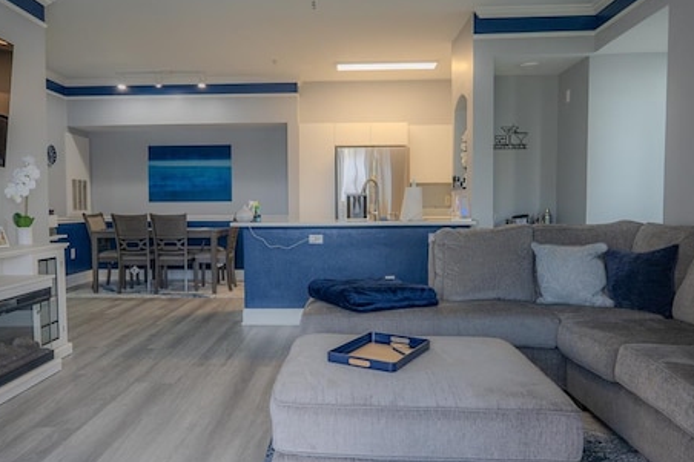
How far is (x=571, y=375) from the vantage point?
2707 millimetres

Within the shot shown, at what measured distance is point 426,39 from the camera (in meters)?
5.33

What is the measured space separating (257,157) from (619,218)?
5.09 m

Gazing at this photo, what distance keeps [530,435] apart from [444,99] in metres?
6.17

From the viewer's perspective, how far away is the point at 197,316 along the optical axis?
4908 mm

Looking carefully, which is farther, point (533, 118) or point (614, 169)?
point (533, 118)

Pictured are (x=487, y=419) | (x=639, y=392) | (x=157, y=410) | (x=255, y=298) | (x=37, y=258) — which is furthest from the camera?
(x=255, y=298)

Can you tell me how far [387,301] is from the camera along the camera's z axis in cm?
292

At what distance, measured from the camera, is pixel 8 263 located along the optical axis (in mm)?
3271

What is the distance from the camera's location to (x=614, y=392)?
2.31 m

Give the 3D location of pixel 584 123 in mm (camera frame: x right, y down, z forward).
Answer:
(2186, -995, 4793)

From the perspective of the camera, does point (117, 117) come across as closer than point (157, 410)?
No

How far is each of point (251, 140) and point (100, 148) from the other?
238 cm

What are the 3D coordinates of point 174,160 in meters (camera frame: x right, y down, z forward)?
(-2.71, -1.11, 7.81)

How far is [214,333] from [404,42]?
3557 mm

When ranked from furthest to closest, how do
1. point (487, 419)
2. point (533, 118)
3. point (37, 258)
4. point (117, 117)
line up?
1. point (117, 117)
2. point (533, 118)
3. point (37, 258)
4. point (487, 419)

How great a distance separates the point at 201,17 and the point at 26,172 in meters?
2.11

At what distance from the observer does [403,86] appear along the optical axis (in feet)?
23.4

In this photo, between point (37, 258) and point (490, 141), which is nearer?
point (37, 258)

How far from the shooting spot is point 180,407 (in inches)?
106

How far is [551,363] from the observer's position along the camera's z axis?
277 centimetres

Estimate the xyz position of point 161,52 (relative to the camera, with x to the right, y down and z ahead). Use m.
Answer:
(-2.10, -2.02, 5.64)

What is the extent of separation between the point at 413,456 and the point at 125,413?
174 cm
